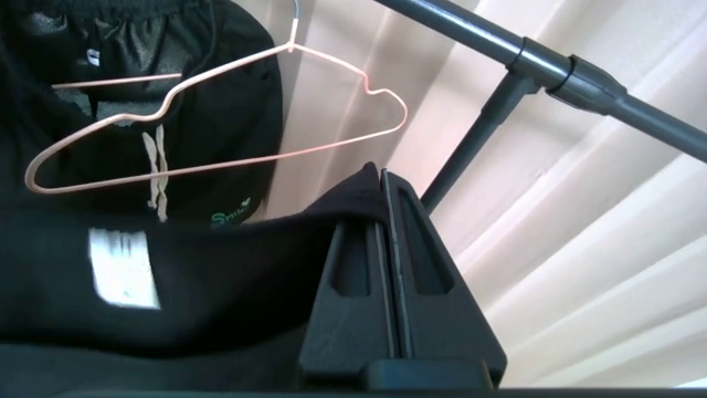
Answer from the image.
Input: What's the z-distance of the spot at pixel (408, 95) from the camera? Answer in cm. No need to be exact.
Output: Roughly 56 cm.
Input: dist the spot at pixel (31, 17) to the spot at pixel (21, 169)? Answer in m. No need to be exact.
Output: Roughly 0.16 m.
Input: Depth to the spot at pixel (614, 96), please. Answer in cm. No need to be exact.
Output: Roughly 26 cm.
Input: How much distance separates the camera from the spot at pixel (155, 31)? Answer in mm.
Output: Roughly 400 mm.
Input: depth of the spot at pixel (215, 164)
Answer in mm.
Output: Roughly 525 mm.
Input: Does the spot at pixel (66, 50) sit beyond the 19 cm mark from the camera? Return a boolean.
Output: True
